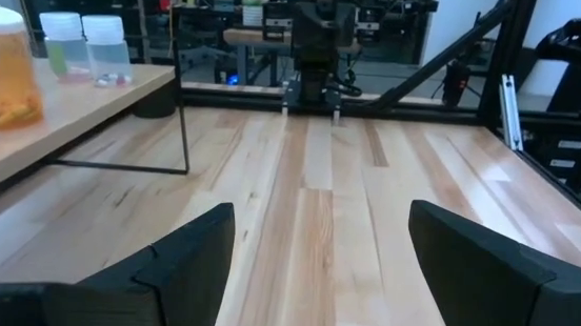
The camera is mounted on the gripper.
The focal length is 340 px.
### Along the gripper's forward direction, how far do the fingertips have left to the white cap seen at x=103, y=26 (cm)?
23.3

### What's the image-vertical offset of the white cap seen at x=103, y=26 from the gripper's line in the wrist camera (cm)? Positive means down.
-6.3

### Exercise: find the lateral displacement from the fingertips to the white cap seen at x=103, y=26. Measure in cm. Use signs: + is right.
-18.1

